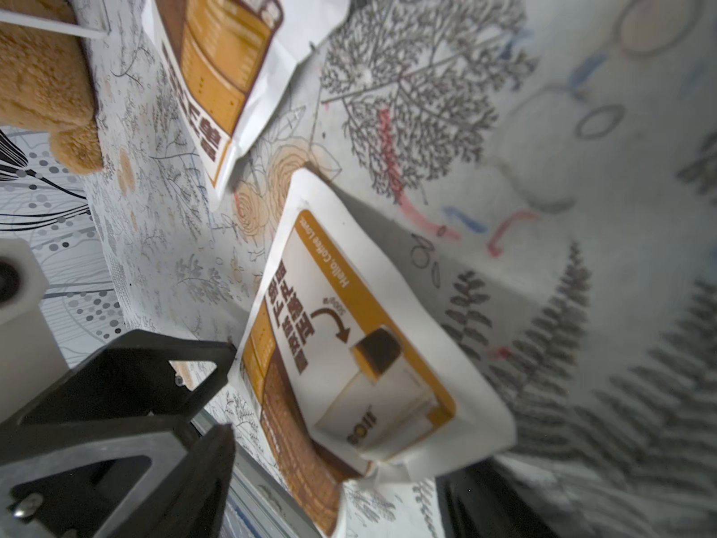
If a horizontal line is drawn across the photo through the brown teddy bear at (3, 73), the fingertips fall below it.
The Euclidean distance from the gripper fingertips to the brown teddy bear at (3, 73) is 37 centimetres.
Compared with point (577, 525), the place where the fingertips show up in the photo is higher.
